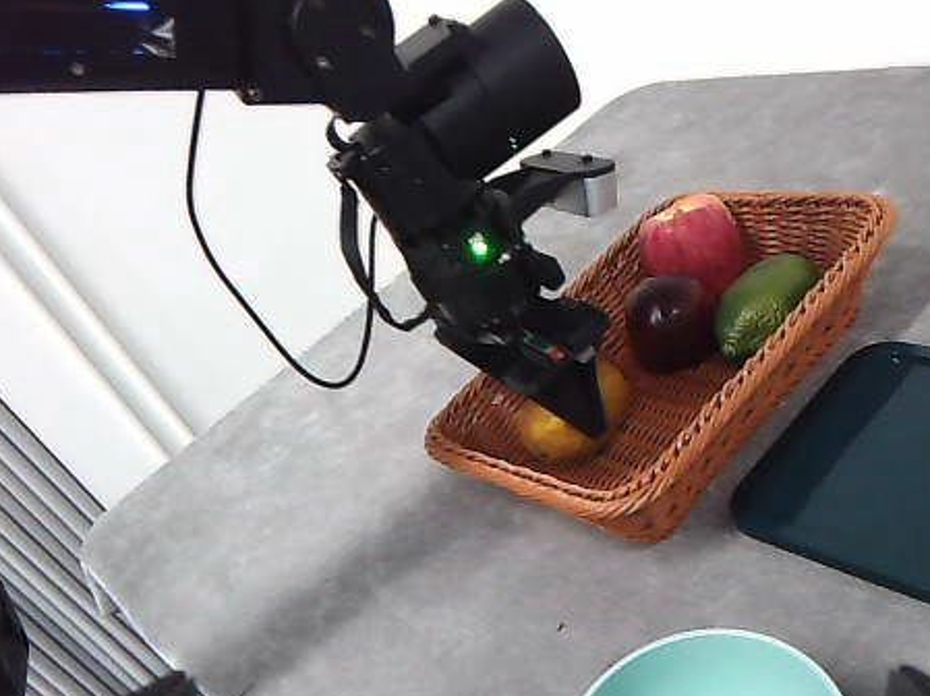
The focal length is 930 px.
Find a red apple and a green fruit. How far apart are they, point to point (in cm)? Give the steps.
Red apple: at (696, 241), depth ≈ 62.2 cm
Green fruit: at (767, 299), depth ≈ 56.6 cm
Gap in the image plane ≈ 5.9 cm
Depth gap = 62.2 - 56.6 = 5.6 cm
Distance = √(gap in the image plane² + depth gap²) = √(5.9² + 5.6²) = 8.1 cm
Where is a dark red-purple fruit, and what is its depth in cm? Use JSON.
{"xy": [670, 317], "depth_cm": 59.2}
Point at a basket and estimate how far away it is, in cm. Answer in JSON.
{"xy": [692, 444], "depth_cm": 49.0}
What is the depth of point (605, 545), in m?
0.550
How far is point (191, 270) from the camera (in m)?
1.417
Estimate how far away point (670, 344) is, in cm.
60.2
